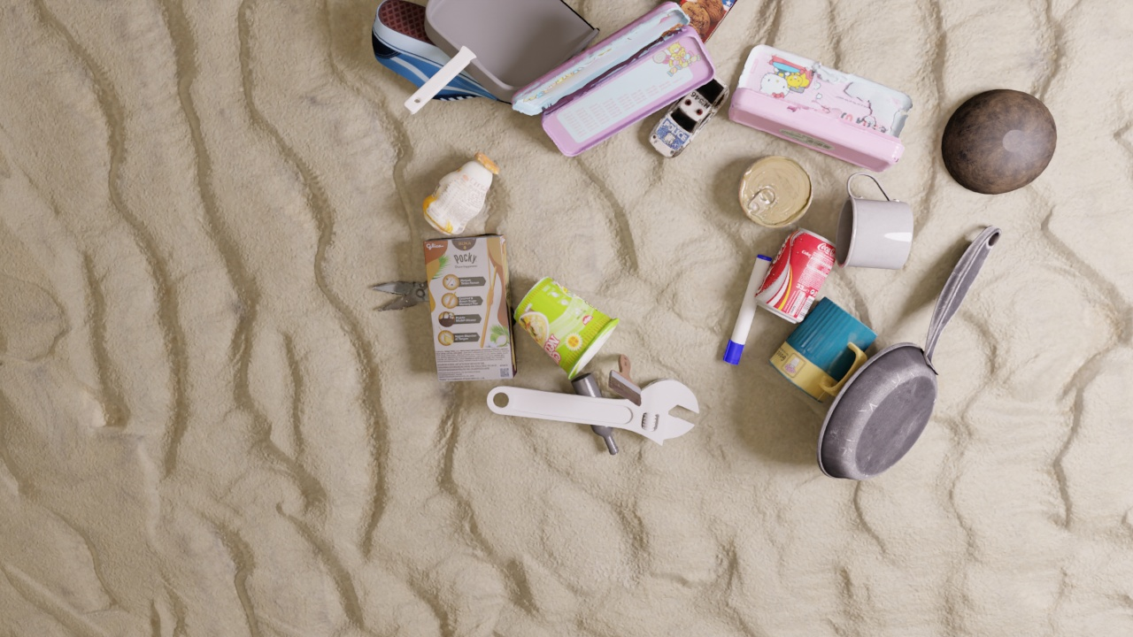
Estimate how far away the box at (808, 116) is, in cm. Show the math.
Endpoints: (736, 85), (903, 146)
Physical span ≈ 20.6 cm
Span in the image = √((903 − 736)² + (146 − 85)²) = 178 px
Focal length ≈ 810 px
Depth = focal length × physical span ÷ span in the image = 810 × 20.6 ÷ 178 = 93.7 cm
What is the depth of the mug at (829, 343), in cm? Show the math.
Endpoints: (853, 315), (795, 385)
Physical span ≈ 10.9 cm
Span in the image = √((853 − 795)² + (385 − 315)²) = 91 px
Depth = focal length × physical span ÷ span in the image = 810 × 10.9 ÷ 91 = 97.0 cm
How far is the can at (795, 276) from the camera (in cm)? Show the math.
Endpoints: (820, 235), (776, 315)
Physical span ≈ 11.1 cm
Span in the image = √((820 − 776)² + (315 − 235)²) = 91 px
Depth = focal length × physical span ÷ span in the image = 810 × 11.1 ÷ 91 = 98.8 cm
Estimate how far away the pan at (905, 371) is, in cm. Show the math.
Endpoints: (1000, 229), (835, 477)
Physical span ≈ 35.2 cm
Span in the image = √((1000 − 835)² + (477 − 229)²) = 298 px
Depth = focal length × physical span ÷ span in the image = 810 × 35.2 ÷ 298 = 95.7 cm
